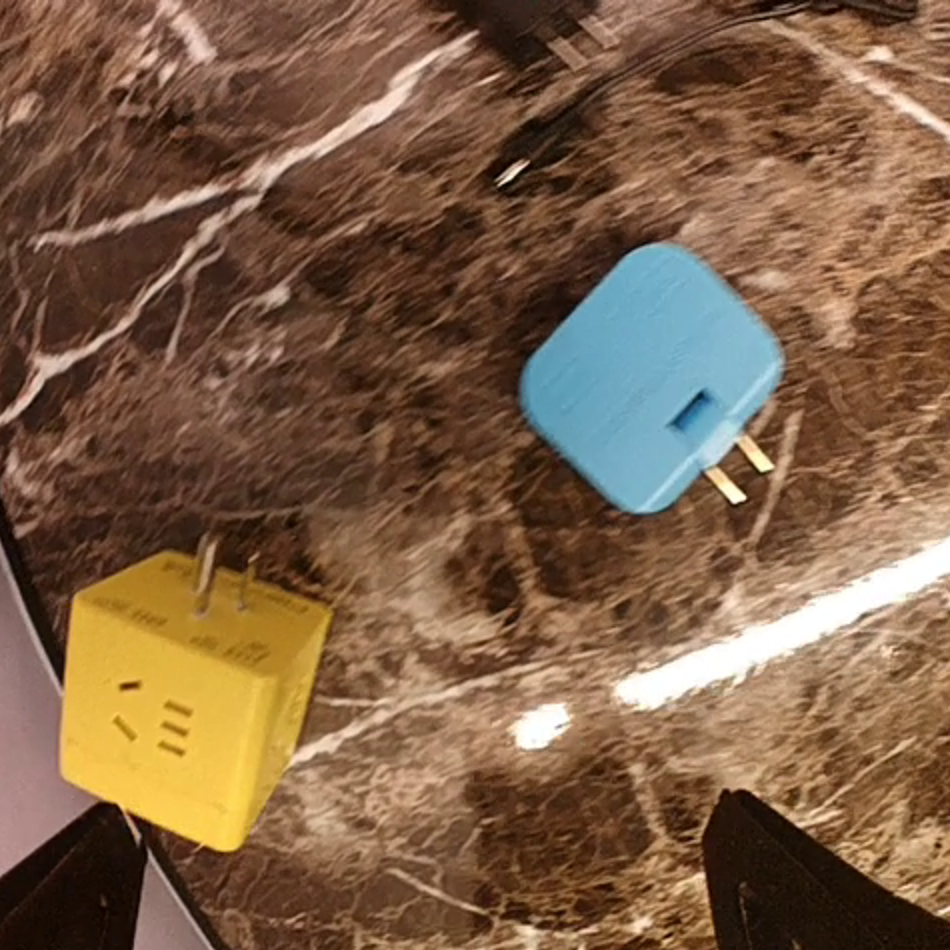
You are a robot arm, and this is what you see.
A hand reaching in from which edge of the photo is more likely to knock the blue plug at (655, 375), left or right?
Right.
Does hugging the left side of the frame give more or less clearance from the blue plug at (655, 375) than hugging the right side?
More.
